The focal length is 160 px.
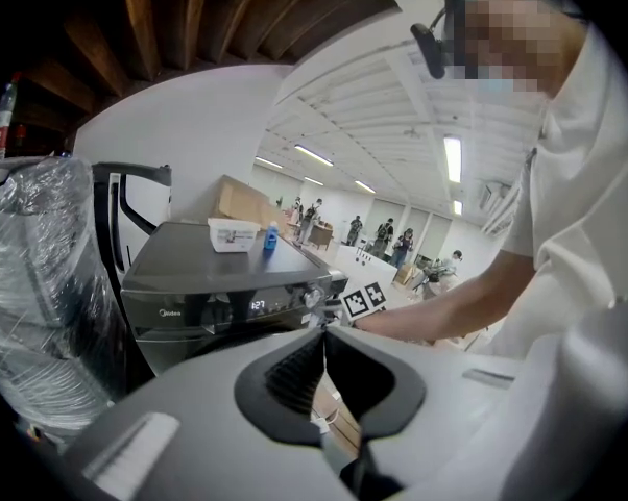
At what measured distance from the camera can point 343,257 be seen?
3886 millimetres

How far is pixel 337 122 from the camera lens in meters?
2.258

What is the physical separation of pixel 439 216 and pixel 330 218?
3.429 meters

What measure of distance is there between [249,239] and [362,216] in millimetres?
4708

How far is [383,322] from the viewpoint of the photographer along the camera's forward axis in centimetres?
31.5

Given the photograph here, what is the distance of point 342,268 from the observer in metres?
3.861

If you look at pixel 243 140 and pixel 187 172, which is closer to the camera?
pixel 187 172

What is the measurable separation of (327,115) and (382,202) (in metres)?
3.295

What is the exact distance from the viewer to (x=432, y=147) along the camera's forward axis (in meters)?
1.655

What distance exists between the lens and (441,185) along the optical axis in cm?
277.0

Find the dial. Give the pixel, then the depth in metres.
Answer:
(312, 297), 0.487 metres

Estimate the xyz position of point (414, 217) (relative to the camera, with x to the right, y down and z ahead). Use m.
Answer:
(3.041, -1.017, 4.213)

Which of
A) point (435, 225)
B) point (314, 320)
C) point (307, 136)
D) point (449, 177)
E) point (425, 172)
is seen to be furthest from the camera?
point (435, 225)

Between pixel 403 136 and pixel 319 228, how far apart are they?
11.219 ft

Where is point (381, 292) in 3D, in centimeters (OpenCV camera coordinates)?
(15.6, 9.7, 34.2)

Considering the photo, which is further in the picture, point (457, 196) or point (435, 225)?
point (435, 225)

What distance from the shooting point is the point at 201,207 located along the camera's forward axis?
4.321ft

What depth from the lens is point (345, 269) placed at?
3.810m
